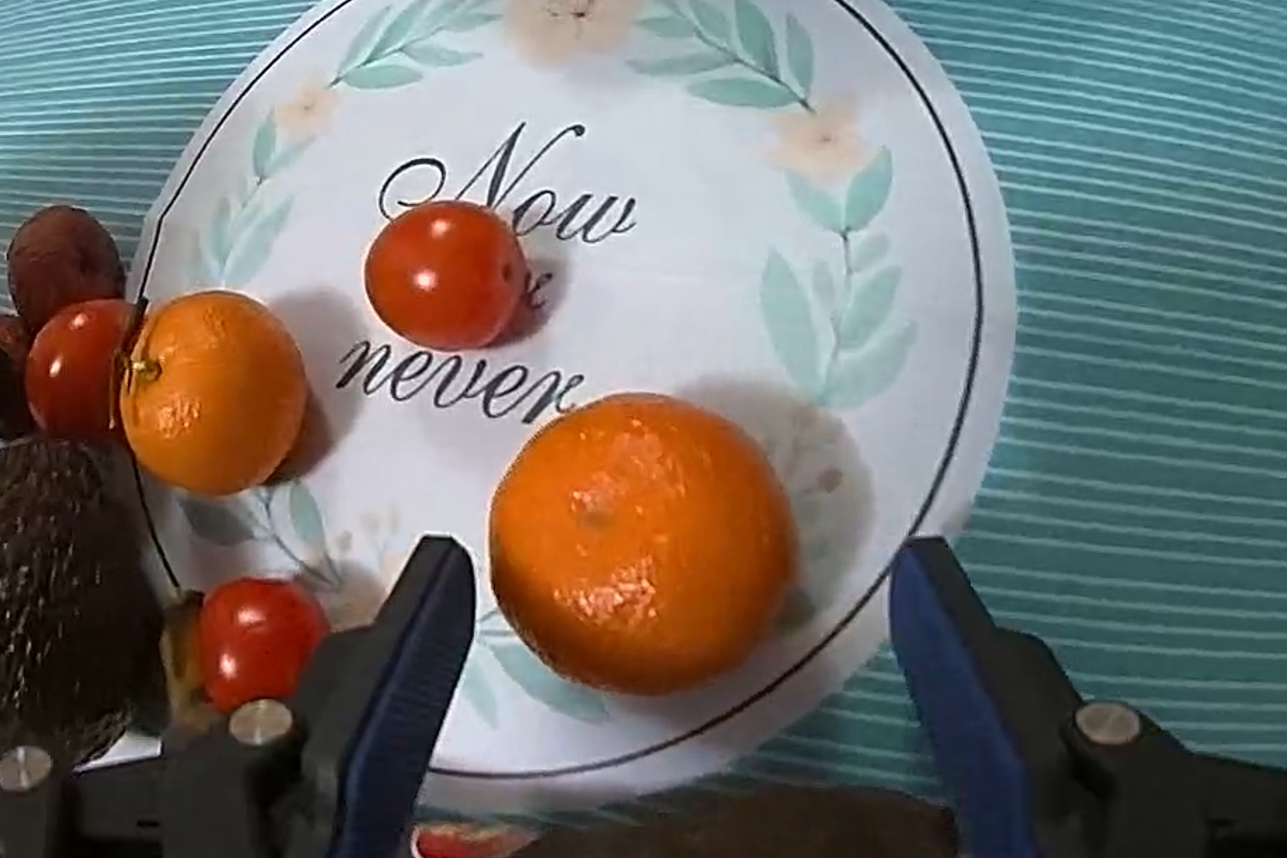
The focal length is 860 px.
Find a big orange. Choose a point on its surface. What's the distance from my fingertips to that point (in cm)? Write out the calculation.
Where the fingertips would meet: at (689, 564), depth ≈ 12.9 cm
Big orange: at (644, 543), depth ≈ 11.0 cm
Ahead = object depth − fingertip depth = 11.0 − 12.9 = -1.9 cm
Right of the fingertips ≈ -0.6 cm
Down from the fingertips ≈ -0.8 cm
Straight-line distance = √(ahead² + right² + down²) = √((-1.9)² + (-0.6)² + (-0.8)²) = 2.1 cm
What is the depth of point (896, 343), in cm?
14.8
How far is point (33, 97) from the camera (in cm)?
22.3
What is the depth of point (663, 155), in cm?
16.9
